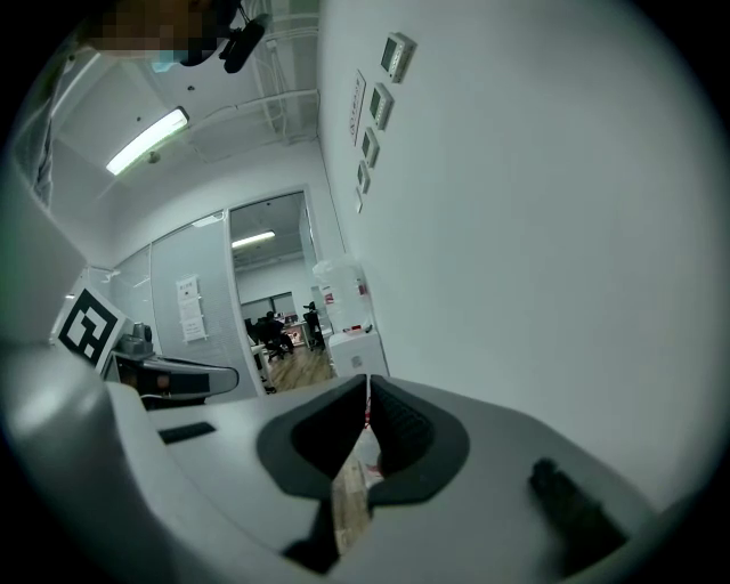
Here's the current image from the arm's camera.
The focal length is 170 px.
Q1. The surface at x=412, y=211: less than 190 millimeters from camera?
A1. No

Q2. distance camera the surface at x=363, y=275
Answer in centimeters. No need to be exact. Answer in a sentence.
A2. The depth of the surface at x=363, y=275 is 101 centimeters.

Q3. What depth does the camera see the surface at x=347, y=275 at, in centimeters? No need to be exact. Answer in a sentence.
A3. The distance between the lens and the surface at x=347, y=275 is 97 centimeters.

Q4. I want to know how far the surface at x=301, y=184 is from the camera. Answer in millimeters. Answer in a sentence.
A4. In this image, the depth of the surface at x=301, y=184 is roughly 1634 millimeters.

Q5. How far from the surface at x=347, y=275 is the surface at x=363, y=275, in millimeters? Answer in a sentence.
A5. A string stretched from the surface at x=363, y=275 to the surface at x=347, y=275 would measure 98 millimeters.

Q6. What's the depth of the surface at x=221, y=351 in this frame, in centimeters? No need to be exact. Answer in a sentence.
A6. Along the camera's viewing axis, the surface at x=221, y=351 is 140 centimeters out.

